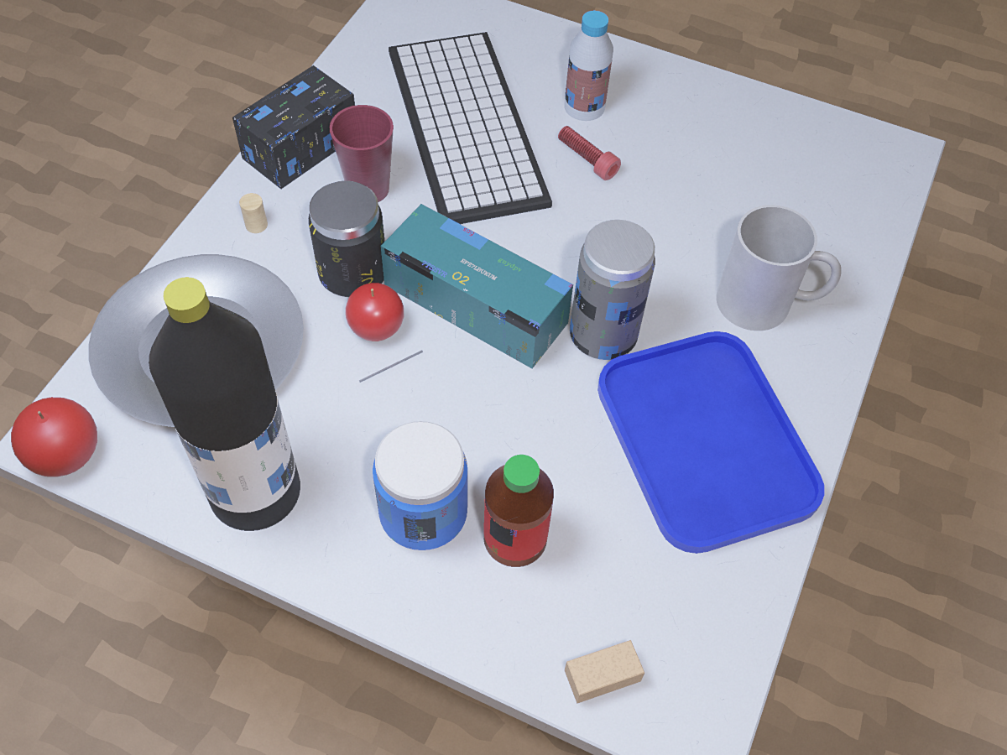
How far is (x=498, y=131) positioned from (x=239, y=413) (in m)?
0.58

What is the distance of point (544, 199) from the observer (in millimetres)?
1235

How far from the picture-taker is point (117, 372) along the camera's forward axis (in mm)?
1093

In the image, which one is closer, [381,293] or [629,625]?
[629,625]

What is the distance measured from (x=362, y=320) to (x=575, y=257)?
26.1 cm

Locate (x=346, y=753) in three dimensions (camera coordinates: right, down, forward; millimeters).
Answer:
(-229, 549, 1569)

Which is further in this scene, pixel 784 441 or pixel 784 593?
pixel 784 441

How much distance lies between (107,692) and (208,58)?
1.40 m

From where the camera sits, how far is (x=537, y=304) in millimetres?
1084

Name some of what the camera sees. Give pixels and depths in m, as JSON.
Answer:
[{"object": "jar", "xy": [612, 288], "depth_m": 1.026}]

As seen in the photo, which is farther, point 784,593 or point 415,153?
point 415,153

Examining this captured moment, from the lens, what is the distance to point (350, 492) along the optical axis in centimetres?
104.1

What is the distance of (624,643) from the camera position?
3.084 feet

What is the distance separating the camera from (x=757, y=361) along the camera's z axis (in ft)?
3.67

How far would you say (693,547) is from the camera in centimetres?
100.6

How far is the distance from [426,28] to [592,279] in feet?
1.83

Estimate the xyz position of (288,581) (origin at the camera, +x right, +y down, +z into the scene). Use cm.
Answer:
(-19.8, 18.8, 98.9)

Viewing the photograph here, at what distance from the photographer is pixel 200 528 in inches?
39.97
